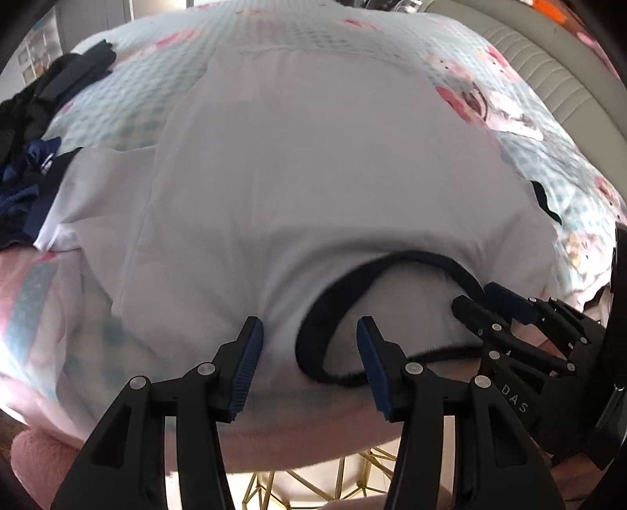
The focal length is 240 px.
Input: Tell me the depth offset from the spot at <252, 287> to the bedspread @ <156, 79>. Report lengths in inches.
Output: 3.5
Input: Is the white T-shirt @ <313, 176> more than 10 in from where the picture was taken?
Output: no
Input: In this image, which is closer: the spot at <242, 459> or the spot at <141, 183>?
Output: spot at <242, 459>
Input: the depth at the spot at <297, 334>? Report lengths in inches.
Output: 4.6
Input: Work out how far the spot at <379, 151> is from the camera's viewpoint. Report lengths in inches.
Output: 7.3
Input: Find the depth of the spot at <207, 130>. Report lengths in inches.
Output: 6.6
